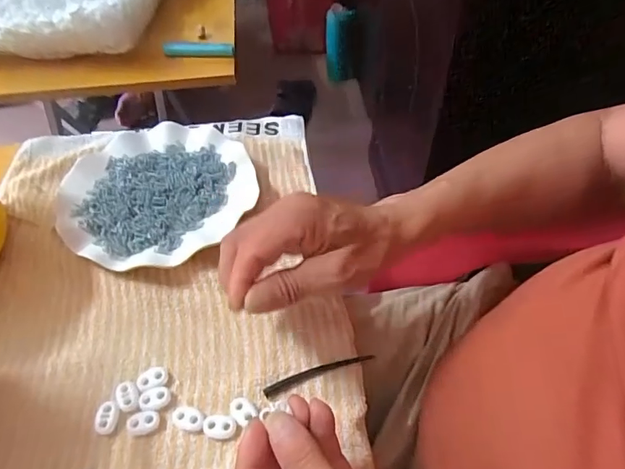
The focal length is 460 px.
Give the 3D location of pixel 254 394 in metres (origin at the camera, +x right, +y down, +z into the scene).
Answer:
(-0.042, 0.116, 0.334)

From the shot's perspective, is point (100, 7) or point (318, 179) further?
point (318, 179)

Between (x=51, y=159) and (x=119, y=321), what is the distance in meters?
0.233

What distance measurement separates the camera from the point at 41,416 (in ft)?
1.060

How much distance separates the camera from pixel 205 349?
1.170 ft

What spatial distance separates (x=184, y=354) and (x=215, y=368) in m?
0.028

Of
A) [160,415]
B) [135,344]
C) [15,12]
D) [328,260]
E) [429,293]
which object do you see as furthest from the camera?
[15,12]

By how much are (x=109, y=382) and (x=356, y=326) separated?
203 mm

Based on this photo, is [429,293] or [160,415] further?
[429,293]

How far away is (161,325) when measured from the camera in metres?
0.370

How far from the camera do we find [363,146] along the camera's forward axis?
1.352m

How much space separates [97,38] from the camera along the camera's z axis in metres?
0.593

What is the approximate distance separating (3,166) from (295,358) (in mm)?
444

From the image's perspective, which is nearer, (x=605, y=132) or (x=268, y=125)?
(x=605, y=132)

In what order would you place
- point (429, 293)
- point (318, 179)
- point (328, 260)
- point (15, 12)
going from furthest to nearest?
point (318, 179) → point (15, 12) → point (429, 293) → point (328, 260)

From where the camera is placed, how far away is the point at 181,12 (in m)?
0.704

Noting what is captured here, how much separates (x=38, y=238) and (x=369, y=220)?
0.316 meters

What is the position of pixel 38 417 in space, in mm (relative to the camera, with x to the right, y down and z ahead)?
(-194, 129, 322)

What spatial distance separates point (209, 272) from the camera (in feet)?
1.289

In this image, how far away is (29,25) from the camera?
1.903 ft

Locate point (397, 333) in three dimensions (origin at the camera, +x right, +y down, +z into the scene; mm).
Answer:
(73, 85, 401)

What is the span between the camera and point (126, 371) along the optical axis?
0.346m

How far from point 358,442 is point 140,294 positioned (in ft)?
0.691
